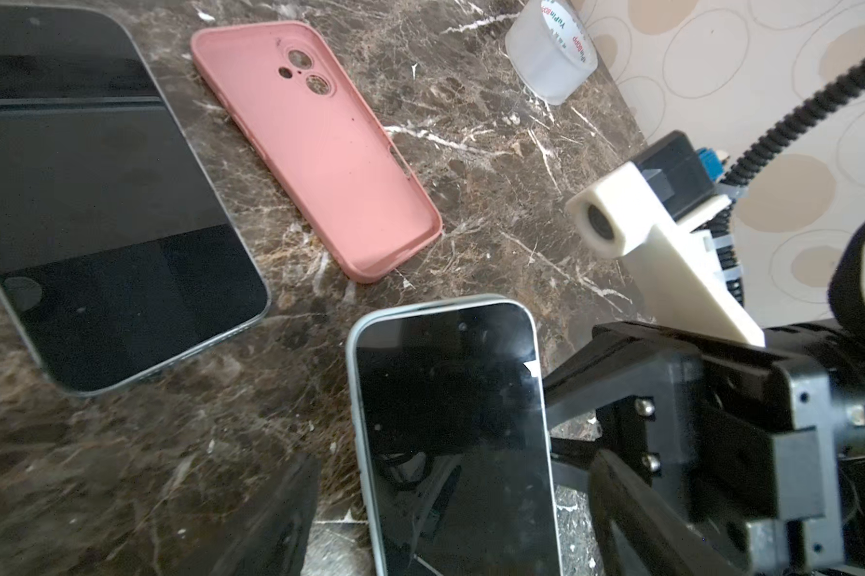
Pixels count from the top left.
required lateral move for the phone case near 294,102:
Left.
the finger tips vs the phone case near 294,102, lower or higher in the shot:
Lower.
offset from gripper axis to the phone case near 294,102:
Left by 9.0 cm / up by 9.3 cm.
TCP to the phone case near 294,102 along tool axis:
15.5 cm.
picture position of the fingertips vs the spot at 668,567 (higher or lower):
Higher.
